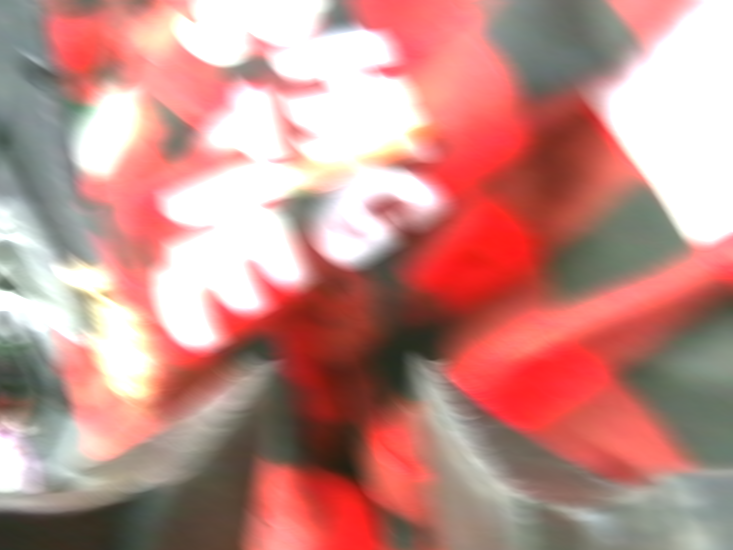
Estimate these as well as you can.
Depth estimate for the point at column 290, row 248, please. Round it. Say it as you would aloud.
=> Sixteen centimetres
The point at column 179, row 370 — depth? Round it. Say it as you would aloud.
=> Seventeen centimetres
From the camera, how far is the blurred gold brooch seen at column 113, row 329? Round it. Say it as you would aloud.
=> Seventeen centimetres
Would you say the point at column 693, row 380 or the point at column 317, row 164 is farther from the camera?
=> The point at column 317, row 164
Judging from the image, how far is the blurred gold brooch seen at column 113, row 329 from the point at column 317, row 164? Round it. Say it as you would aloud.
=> Eight centimetres
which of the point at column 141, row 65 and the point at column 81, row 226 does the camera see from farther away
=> The point at column 141, row 65
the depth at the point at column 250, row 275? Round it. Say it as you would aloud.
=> Sixteen centimetres
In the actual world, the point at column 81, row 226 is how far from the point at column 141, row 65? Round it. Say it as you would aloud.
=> Thirty-one centimetres
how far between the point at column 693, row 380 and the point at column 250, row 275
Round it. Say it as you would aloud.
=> Twelve centimetres
